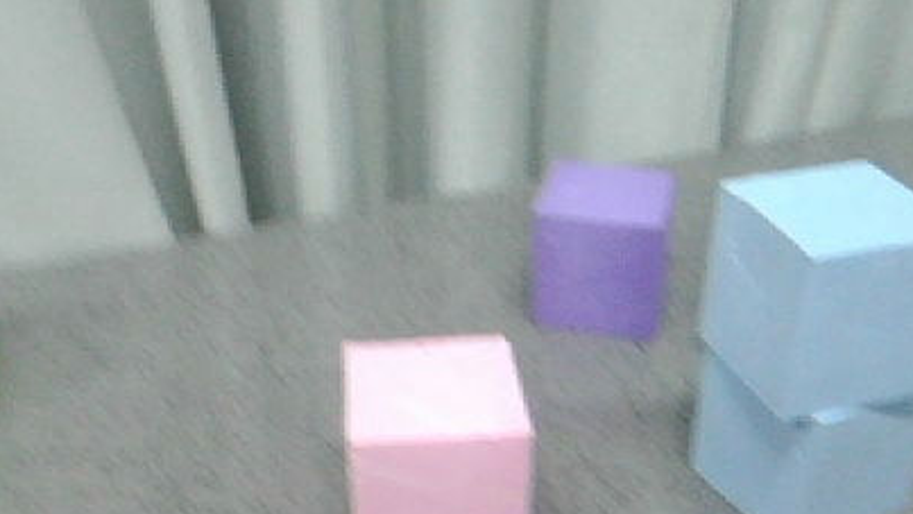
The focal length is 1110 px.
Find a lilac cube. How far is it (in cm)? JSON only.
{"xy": [601, 213], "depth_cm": 50.6}
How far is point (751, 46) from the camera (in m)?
0.712
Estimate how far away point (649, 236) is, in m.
0.499
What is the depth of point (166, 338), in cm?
53.2
